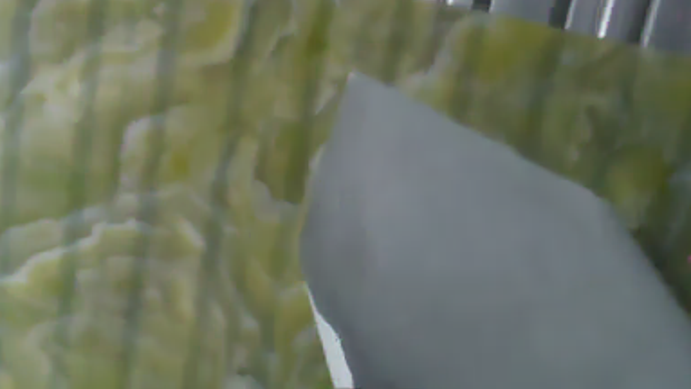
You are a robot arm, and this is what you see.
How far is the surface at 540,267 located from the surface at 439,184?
About 2.5 in.
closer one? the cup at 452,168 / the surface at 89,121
I can't tell, because I don't see any cup.
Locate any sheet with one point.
513,296
